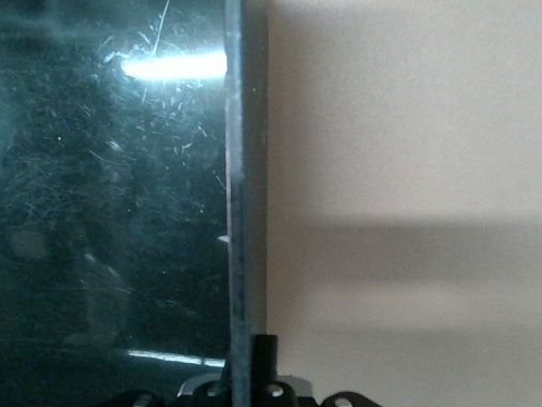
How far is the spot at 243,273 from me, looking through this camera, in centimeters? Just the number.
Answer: 10.4
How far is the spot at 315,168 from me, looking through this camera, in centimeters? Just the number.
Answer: 20.5
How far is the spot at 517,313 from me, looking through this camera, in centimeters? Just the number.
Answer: 19.9
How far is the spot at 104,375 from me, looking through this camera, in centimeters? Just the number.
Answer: 20.7
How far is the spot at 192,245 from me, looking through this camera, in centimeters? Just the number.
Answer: 19.6
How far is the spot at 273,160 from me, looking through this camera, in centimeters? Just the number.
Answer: 20.7
